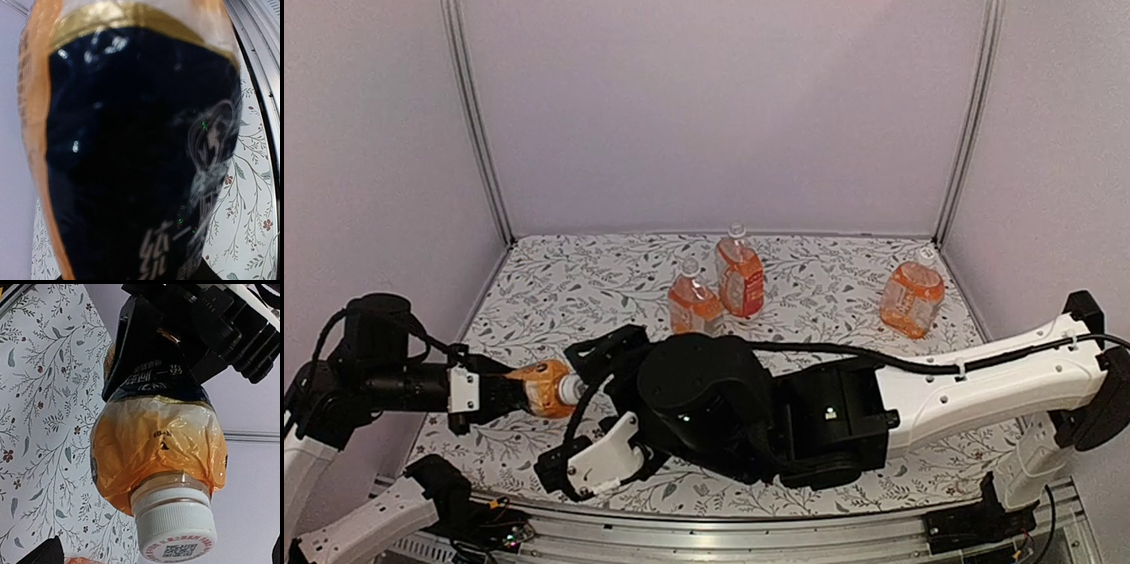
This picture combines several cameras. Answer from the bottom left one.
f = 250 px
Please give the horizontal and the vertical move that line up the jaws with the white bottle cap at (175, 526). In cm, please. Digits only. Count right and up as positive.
[+0.2, +2.4]
